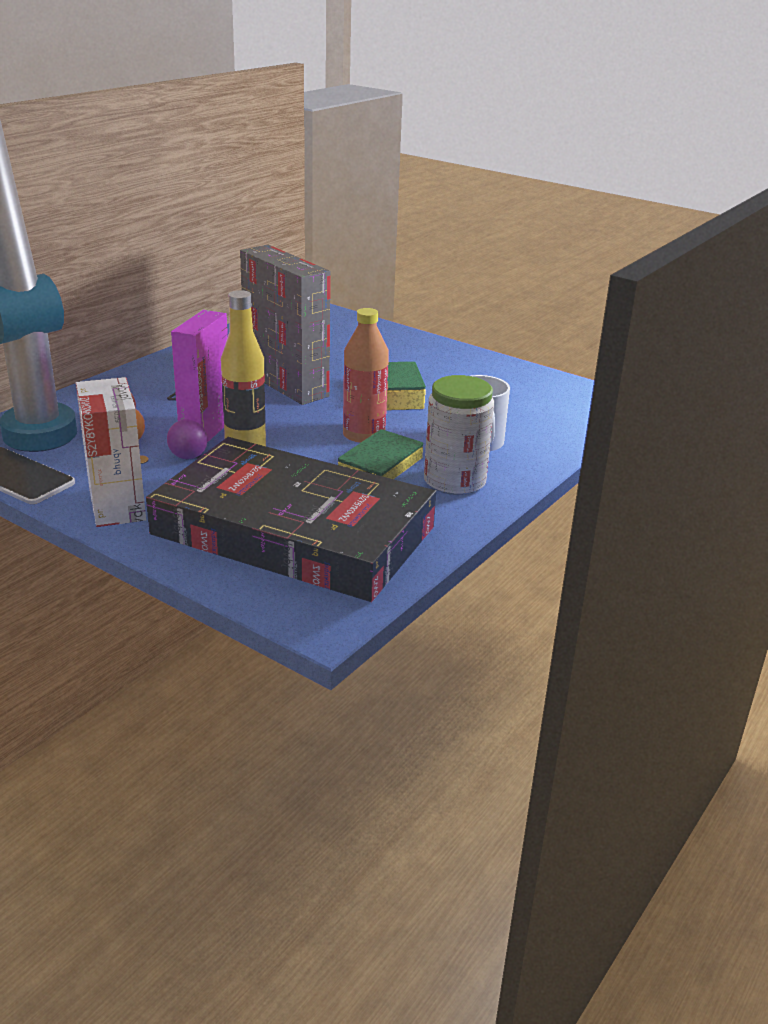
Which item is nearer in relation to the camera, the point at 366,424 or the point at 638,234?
the point at 366,424

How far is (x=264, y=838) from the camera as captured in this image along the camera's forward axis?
5.634ft

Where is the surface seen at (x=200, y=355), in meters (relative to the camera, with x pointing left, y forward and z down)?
(0.257, 1.432, -0.219)

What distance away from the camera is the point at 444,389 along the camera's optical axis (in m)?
1.350

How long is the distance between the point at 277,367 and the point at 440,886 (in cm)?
87.6

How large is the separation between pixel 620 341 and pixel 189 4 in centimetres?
584.1

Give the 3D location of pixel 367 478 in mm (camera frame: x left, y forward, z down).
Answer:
(21, 1319, -43)

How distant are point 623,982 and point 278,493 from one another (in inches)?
35.36

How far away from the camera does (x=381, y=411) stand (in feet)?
4.960

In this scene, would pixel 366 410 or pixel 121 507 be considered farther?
pixel 366 410

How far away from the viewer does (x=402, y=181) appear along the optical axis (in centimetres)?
569.0

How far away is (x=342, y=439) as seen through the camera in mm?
1533

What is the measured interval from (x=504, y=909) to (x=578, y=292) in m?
3.043

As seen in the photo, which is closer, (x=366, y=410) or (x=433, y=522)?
(x=433, y=522)

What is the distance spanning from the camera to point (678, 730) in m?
1.350

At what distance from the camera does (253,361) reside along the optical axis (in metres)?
1.412

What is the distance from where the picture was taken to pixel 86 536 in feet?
4.202

